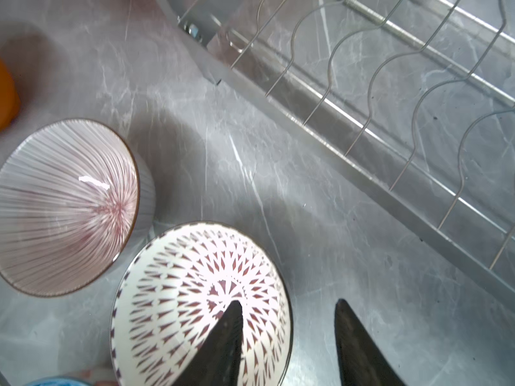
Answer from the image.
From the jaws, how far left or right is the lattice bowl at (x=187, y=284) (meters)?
0.083 left
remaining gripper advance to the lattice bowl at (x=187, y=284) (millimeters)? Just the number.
61
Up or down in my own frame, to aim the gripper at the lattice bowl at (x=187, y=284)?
down
